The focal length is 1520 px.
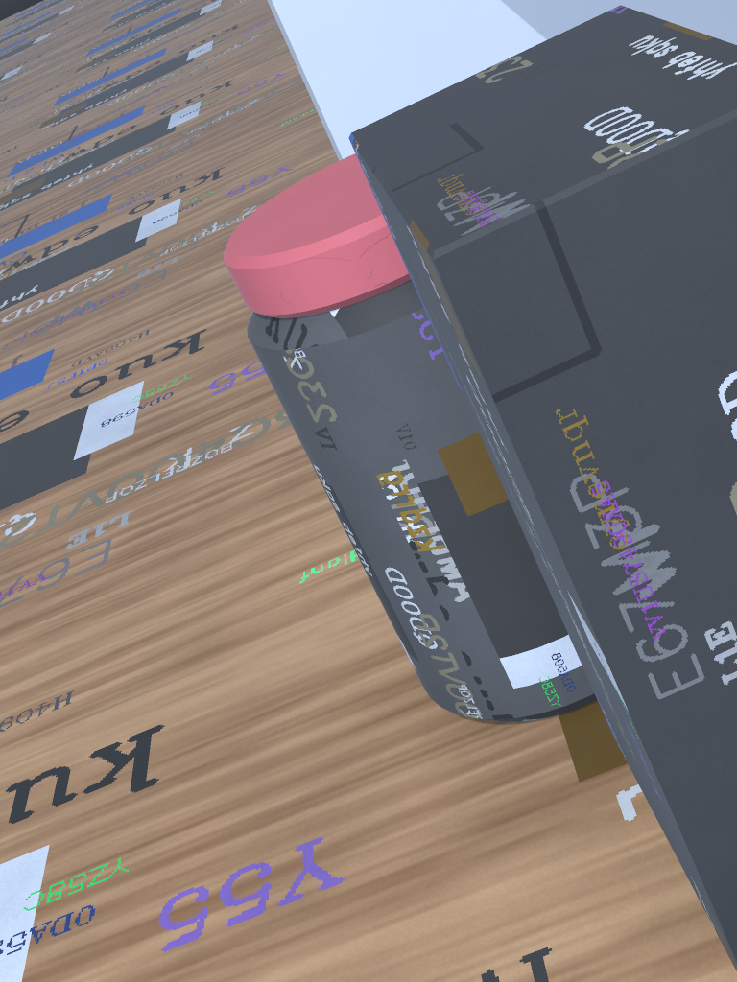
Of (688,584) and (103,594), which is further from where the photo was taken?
(103,594)

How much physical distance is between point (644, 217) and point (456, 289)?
27mm

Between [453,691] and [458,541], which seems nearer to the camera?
[458,541]

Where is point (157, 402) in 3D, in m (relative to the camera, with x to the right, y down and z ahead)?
(-0.095, -0.040, 0.683)

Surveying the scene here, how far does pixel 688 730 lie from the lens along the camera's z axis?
235 mm

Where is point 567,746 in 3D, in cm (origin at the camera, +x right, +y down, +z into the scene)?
(4.6, 5.9, 34.9)

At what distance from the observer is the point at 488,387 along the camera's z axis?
209mm

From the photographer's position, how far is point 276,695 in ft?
1.39

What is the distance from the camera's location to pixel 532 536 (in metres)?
0.29

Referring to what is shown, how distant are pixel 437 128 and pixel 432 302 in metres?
0.03

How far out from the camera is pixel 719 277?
0.679 feet

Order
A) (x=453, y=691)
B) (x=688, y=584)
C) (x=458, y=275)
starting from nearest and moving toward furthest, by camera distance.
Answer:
(x=458, y=275) < (x=688, y=584) < (x=453, y=691)

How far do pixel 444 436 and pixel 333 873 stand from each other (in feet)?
0.34

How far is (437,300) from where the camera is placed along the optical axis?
0.24m

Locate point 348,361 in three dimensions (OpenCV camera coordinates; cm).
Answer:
(-0.4, -2.7, 31.6)

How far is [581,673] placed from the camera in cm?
34.9

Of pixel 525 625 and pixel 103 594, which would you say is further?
pixel 103 594

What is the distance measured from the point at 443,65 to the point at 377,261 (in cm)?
24.7

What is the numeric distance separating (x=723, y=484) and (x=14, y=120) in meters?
1.69

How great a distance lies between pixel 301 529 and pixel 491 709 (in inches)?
6.39

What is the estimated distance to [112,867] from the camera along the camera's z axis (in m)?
0.38

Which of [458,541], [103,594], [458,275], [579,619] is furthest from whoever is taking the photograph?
[103,594]

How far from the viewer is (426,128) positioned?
0.854ft
